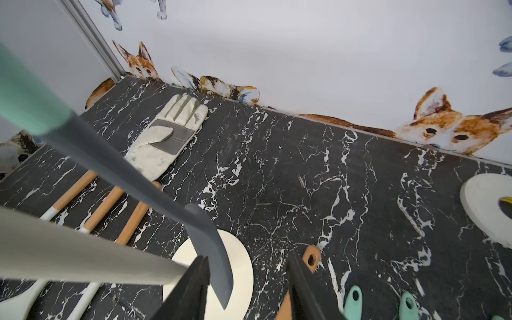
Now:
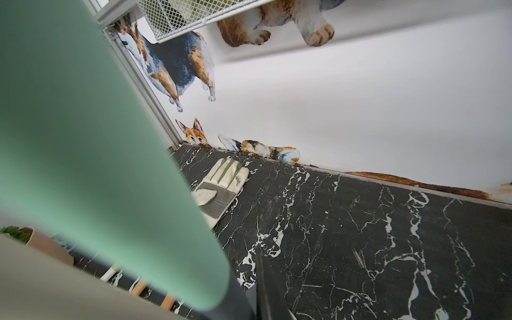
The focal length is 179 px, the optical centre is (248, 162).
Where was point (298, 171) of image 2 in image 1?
[257, 111]
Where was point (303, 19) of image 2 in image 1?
out of view
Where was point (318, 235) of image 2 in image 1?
[272, 166]
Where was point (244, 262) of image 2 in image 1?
[204, 191]
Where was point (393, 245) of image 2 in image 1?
[327, 170]
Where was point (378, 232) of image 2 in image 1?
[318, 162]
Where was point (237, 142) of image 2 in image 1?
[194, 78]
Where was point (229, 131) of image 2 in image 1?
[185, 64]
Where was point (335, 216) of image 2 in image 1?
[287, 150]
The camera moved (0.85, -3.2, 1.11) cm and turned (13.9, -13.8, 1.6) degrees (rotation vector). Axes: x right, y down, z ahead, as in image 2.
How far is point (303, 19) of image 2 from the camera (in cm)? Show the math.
Same point in image 1: out of view, so can't triangulate
Depth by eye ≈ 28.1 cm
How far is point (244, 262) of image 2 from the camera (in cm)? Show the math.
Same point in image 1: (204, 191)
Lens distortion: small, but non-square pixels can throw off triangulation
Depth by eye ≈ 32.8 cm
